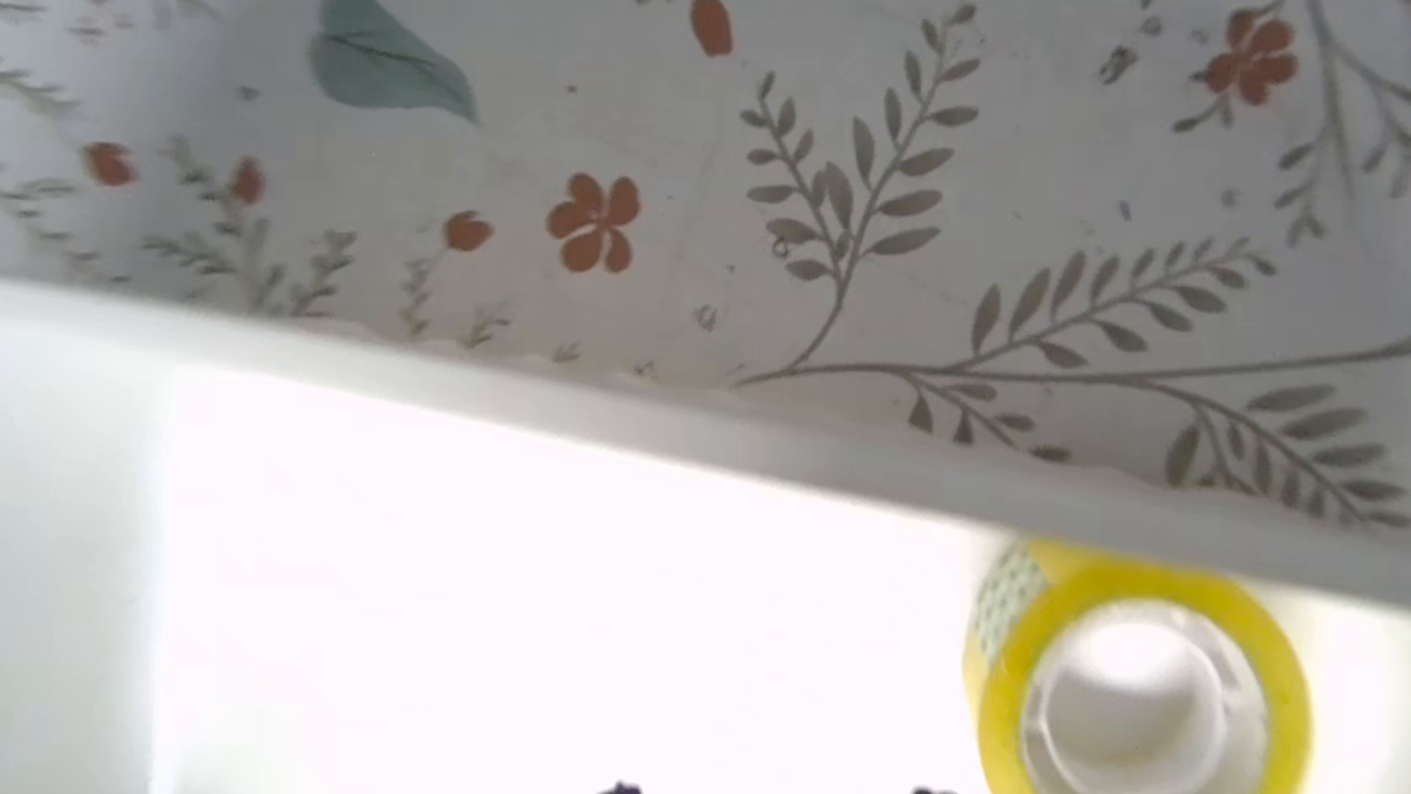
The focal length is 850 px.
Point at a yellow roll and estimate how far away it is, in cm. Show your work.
Pixel: (1049, 583)
Opposite edges: (968, 691), (1304, 764)
Apparent span = sqrt((1304 - 968)^2 + (764 - 691)^2) = 344 px
Physical span ≈ 4.8 cm
Depth = focal length * physical span / apparent span = 850 * 4.8 / 344 = 11.9 cm
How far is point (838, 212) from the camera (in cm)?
13.7
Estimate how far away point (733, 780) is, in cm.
14.7
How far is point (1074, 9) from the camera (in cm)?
12.9
